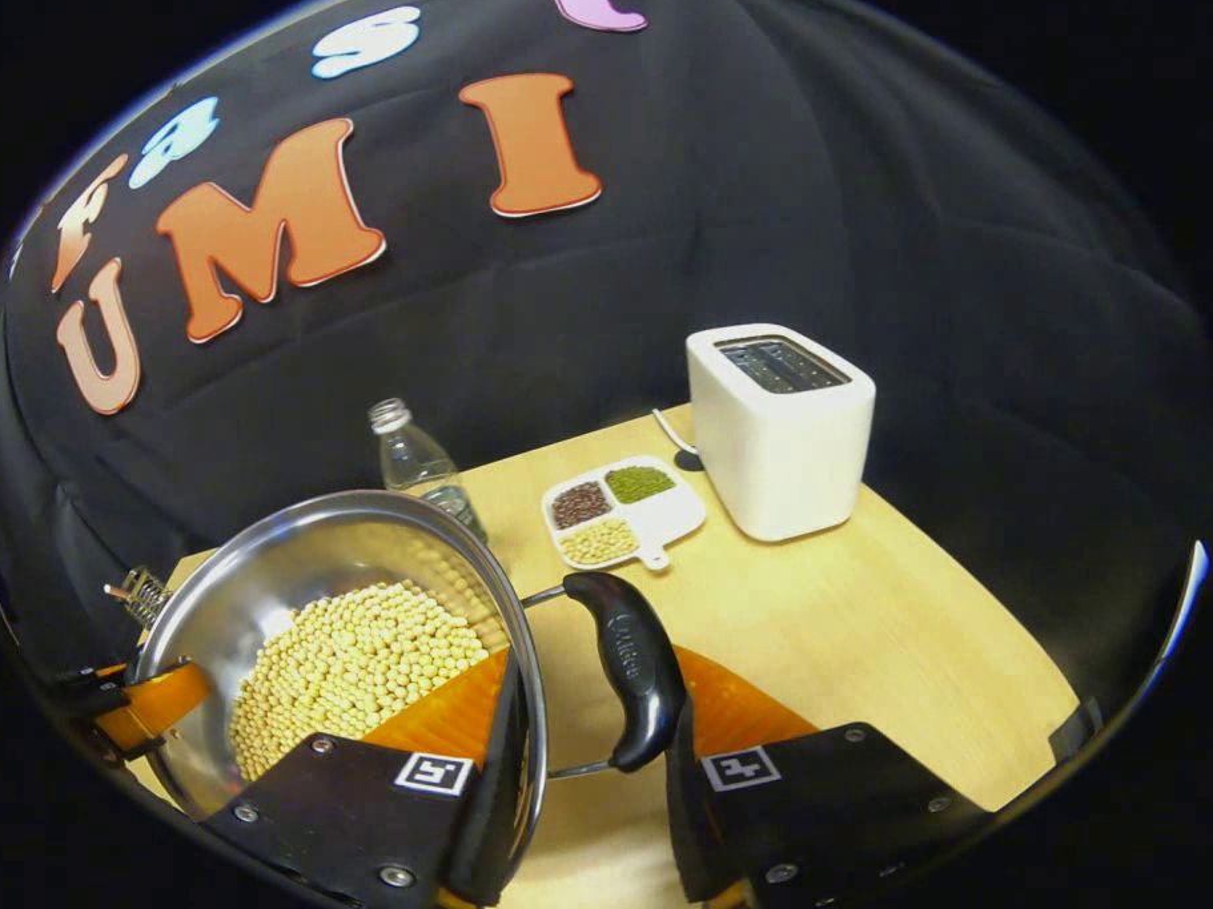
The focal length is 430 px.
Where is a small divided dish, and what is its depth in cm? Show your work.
Location: (663, 515)
Edges: (554, 545), (697, 494)
Apparent span = sqrt((697 - 554)**2 + (545 - 494)**2) = 152 px
True span ~ 16.1 cm
Distance = focal length * true span / apparent span = 430 * 16.1 / 152 = 45.5 cm
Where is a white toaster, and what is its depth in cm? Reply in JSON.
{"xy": [782, 399], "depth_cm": 29.2}
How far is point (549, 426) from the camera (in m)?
0.696
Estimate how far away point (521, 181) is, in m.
0.473
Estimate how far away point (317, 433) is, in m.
0.579
